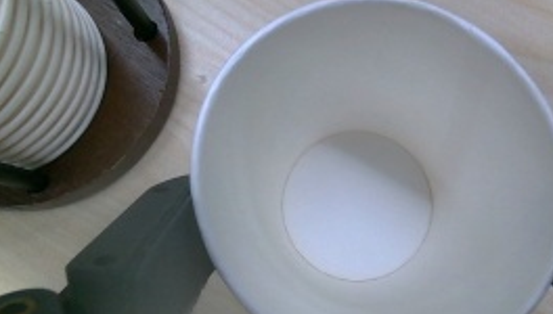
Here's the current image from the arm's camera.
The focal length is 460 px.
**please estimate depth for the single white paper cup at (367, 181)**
Roughly 15.8 centimeters from the viewpoint.

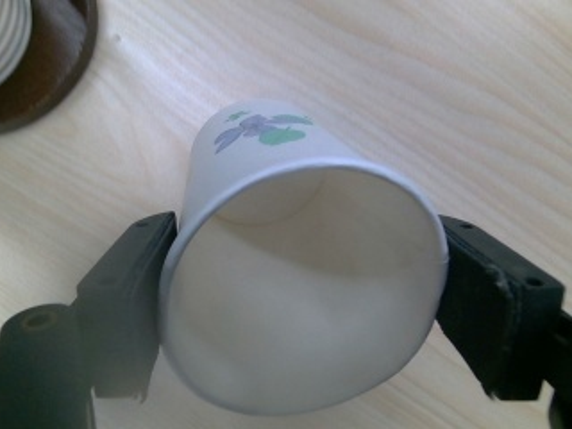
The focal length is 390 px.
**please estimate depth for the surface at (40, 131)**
Roughly 16.1 centimeters from the viewpoint.

